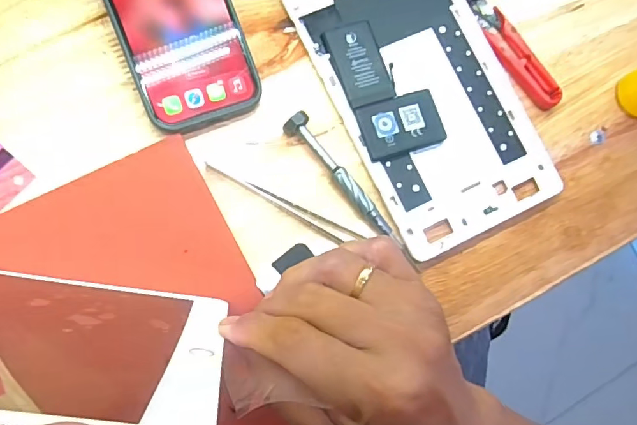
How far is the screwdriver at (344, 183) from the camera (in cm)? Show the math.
Opposite edges: (286, 120), (400, 244)
True span across the view ≈ 10.9 cm
Span in pixels = √((400 - 286)² + (244 - 120)²) = 168 px
Focal length ≈ 470 px
Depth = focal length × true span / span in pixels = 470 × 10.9 / 168 = 30.5 cm
